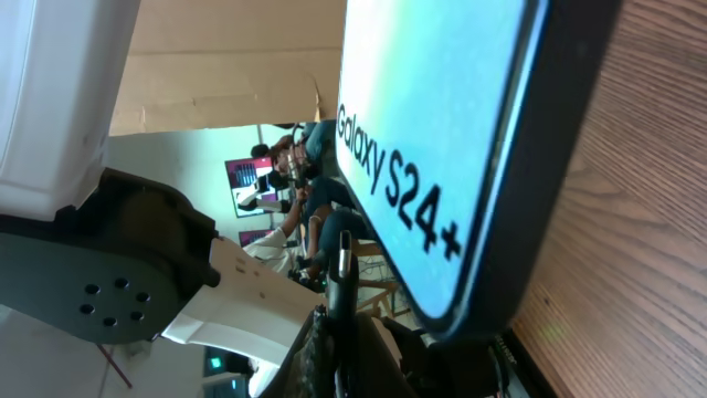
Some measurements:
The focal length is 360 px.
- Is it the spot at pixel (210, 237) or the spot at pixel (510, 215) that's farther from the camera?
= spot at pixel (210, 237)
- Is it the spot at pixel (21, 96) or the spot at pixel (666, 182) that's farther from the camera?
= spot at pixel (666, 182)
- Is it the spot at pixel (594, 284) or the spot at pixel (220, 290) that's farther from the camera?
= spot at pixel (594, 284)
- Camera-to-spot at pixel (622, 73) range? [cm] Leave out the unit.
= 23.0
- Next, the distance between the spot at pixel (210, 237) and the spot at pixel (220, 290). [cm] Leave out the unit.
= 4.6
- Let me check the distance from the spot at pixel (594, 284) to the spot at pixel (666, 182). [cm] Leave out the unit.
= 9.4
